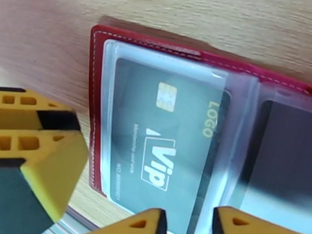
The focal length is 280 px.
The dark VIP credit card at (x=168, y=151) — how far ahead of the fingertips along the approach axis in cm? No need to be exact. 4 centimetres
Horizontal alignment with the dark VIP credit card at (x=168, y=151) requires moving which way, left or right? Left
